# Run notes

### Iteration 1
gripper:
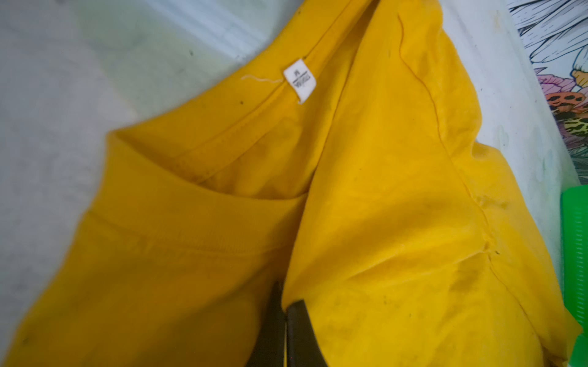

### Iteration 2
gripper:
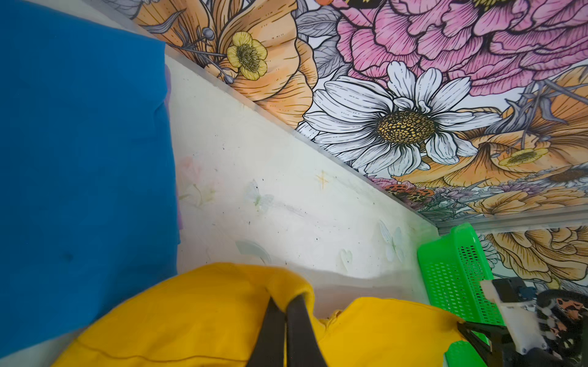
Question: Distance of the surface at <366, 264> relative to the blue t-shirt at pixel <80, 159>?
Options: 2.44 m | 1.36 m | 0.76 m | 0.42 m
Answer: 0.42 m

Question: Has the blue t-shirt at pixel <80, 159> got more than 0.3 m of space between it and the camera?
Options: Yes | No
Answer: No

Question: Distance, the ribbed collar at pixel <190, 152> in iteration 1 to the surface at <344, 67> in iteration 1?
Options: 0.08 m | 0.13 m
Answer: 0.08 m

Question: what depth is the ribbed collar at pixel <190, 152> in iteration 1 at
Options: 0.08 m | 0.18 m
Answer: 0.08 m

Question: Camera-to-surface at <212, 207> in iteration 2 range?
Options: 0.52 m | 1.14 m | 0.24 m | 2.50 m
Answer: 0.24 m

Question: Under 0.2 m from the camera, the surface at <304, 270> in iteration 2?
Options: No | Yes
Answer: No

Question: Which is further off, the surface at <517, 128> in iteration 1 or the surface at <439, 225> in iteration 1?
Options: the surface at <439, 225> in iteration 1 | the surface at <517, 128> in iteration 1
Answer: the surface at <517, 128> in iteration 1

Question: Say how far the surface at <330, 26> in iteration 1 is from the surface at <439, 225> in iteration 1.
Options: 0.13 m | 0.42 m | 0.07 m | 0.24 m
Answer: 0.13 m

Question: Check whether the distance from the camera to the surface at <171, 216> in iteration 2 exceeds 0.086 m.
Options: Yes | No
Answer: Yes

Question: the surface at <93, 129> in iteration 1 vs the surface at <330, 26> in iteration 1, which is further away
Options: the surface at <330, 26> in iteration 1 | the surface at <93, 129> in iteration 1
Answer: the surface at <330, 26> in iteration 1

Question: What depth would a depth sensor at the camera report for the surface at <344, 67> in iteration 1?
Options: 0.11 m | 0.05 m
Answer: 0.11 m

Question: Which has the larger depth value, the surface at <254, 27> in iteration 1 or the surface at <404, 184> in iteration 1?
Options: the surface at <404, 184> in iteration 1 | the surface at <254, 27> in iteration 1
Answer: the surface at <404, 184> in iteration 1

